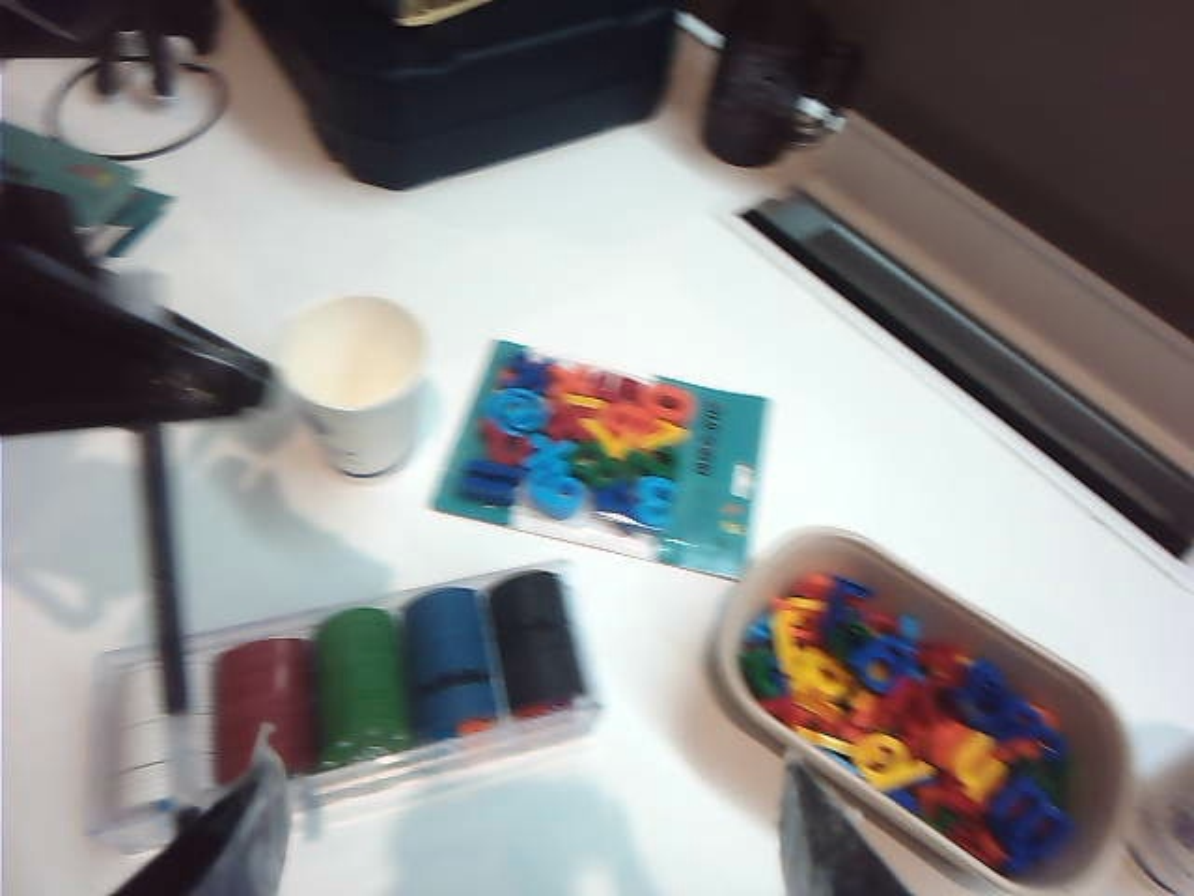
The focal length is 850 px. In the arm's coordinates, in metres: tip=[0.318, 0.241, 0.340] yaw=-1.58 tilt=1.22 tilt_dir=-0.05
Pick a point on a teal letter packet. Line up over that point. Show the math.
Teal letter packet: at (597, 450)
Where the gripper would land: below the picture
Error right in the picture ≈ 0.032 m
Error up in the picture ≈ 0.268 m
Picture right, in the arm's axes = (cos(yaw), sin(yaw)) = (cos(-1.58), sin(-1.58)) = (-0.009, -1.000)
Picture up, in the arm's axes = (-sin(yaw), cos(yaw)) = (1.000, -0.009)
Move = error right * picture right + error up * picture up = 0.032 * (-0.009, -1.000) + 0.268 * (1.000, -0.009) = (0.268, -0.034) m
Target = tip + move = (0.318, 0.241) + (0.268, -0.034) = (0.586, 0.207) m
Distance to move = sqrt(0.268^2 + (-0.034)^2) = 0.270 m
Lined up already (within 0.02 m)? 0.270 >= 0.02, so no
